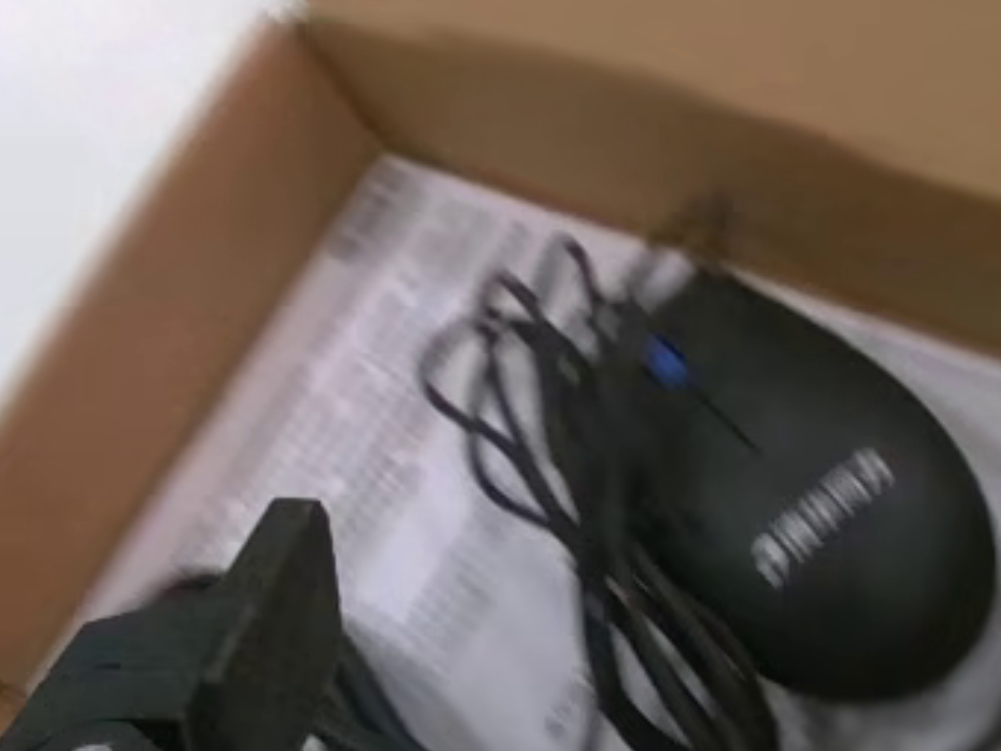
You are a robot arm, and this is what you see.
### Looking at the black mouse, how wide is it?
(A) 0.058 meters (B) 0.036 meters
(A)

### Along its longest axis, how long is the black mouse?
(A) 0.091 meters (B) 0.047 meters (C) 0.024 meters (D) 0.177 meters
(A)

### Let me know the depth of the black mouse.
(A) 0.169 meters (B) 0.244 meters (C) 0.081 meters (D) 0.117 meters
(B)

